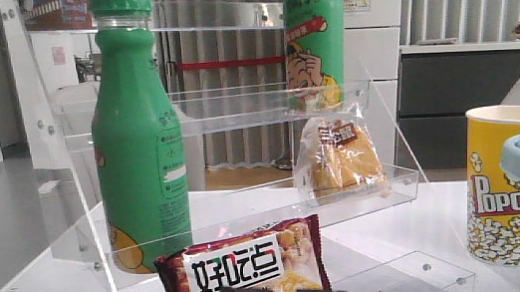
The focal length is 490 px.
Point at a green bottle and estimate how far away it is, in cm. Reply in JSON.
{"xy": [138, 146], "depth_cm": 35.3}
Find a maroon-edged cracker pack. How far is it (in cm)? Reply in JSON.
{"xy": [249, 269], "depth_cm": 37.4}
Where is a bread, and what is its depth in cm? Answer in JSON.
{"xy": [339, 155], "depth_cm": 50.6}
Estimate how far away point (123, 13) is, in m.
0.335
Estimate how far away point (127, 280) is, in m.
0.378
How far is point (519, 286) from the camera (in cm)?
54.9
